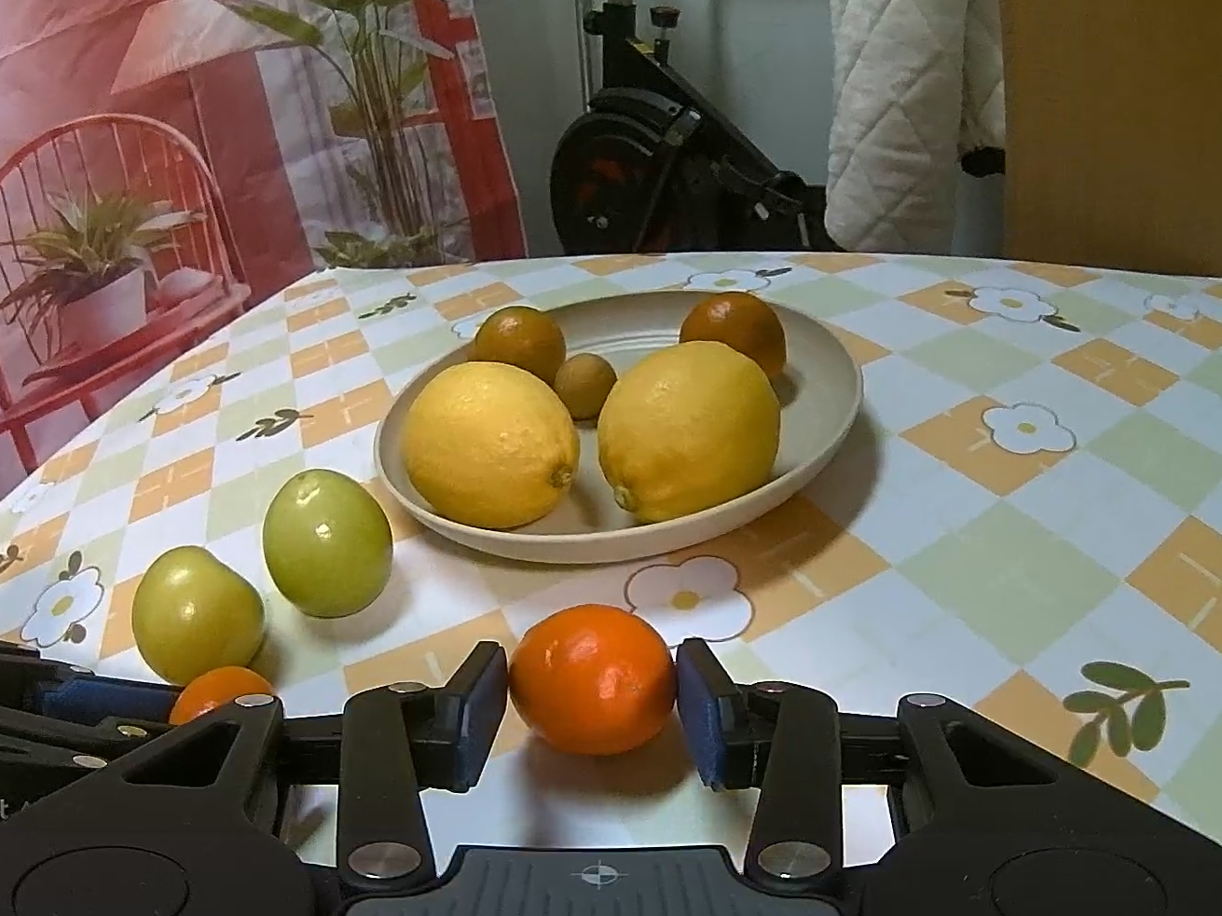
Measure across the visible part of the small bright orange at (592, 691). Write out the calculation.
Physical size ≈ 3.1 cm
Opposite edges: (592, 605), (592, 755)
Size in the image = 755 - 605 = 150 px
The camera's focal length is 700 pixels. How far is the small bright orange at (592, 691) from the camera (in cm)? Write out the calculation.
Depth = focal length * physical size / size in the image = 700 * 3.1 / 150 = 14.5 cm
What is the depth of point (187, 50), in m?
0.714
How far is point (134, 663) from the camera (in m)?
0.227
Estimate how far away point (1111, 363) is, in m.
0.273
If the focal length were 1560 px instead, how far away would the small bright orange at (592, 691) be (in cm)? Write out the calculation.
Depth = focal length * physical size / size in the image = 1560 * 3.1 / 150 = 32.2 cm
